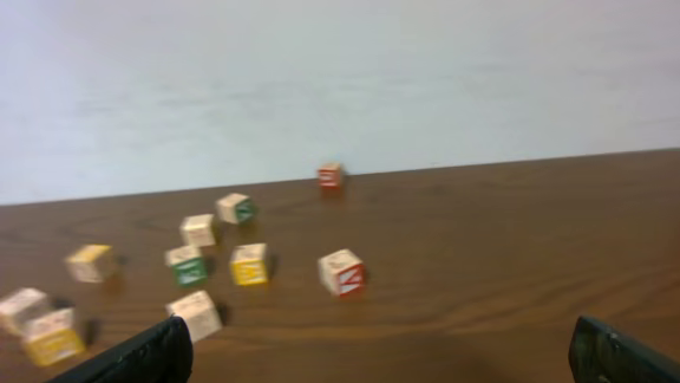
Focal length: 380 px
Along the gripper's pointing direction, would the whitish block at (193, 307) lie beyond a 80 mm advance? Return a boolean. True
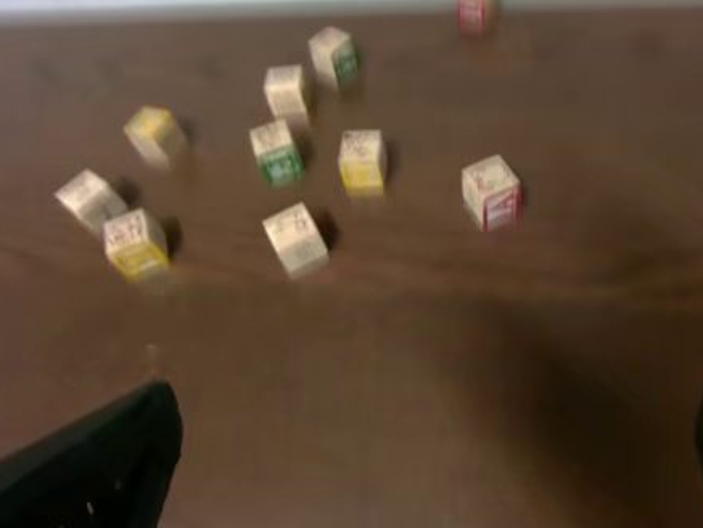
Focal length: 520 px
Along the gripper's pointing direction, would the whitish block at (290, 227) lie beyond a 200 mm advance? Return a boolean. True
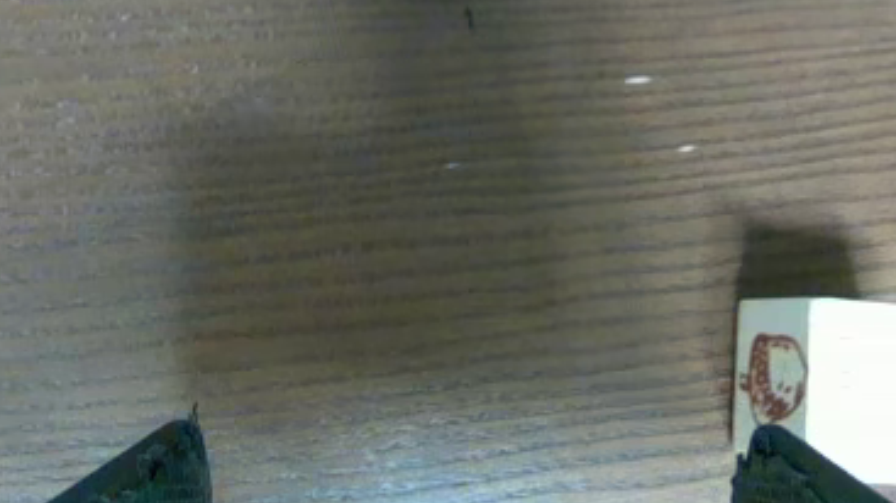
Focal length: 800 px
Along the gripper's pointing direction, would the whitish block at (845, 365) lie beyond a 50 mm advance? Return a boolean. False
